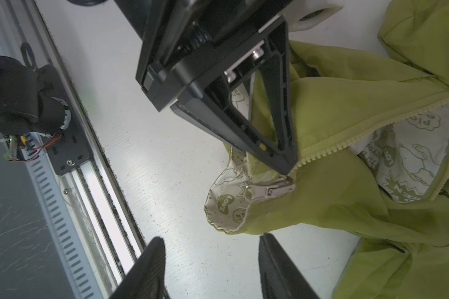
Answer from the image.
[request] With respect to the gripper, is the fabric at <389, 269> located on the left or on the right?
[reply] My answer: right.
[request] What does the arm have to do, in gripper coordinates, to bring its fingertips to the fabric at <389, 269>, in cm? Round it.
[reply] It's 29 centimeters right, 22 centimeters down and 12 centimeters forward.
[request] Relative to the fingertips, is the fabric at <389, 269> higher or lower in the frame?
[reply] The fabric at <389, 269> is lower in the frame.
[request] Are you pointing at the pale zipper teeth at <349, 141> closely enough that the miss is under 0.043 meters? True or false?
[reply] False.
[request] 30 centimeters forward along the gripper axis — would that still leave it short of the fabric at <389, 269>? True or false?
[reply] False.
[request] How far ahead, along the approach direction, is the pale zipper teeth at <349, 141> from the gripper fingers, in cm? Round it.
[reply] Around 6 centimeters forward.
